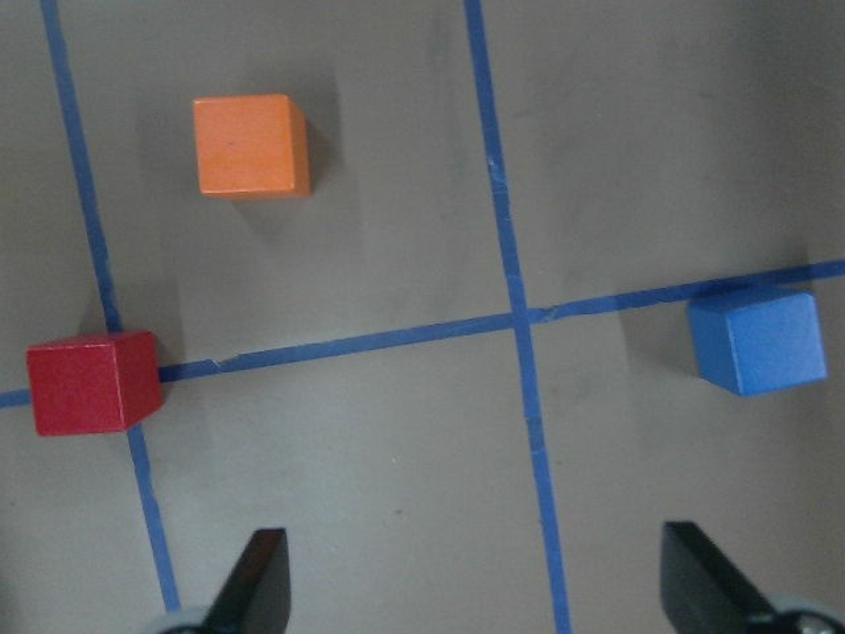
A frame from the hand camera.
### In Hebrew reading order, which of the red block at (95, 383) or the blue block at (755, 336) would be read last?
The red block.

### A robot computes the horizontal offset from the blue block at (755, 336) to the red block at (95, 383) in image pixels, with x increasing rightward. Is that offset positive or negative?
Negative.

